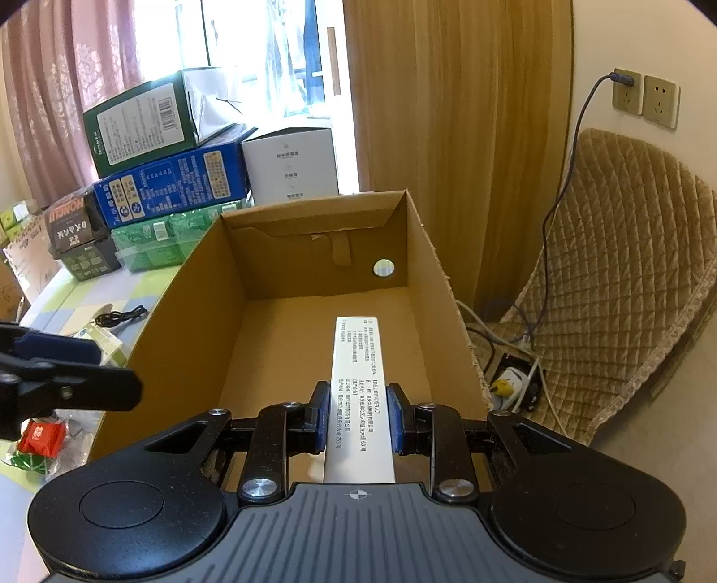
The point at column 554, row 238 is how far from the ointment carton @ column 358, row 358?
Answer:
67.0cm
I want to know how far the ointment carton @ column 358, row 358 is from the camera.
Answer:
14.8cm
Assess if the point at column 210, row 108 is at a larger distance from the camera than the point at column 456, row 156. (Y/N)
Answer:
N
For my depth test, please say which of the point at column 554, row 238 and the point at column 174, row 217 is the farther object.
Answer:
the point at column 554, row 238
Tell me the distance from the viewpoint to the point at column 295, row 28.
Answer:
135.0cm
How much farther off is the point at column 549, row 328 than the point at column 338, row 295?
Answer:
25.3cm
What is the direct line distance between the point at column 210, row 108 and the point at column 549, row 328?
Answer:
80.1cm
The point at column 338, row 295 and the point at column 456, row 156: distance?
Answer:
43.4cm
